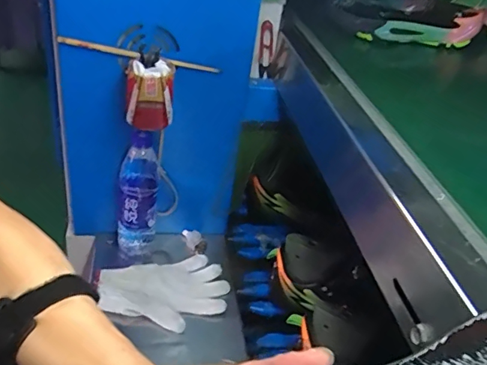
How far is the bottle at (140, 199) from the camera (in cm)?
79.7
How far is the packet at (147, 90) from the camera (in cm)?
68.9
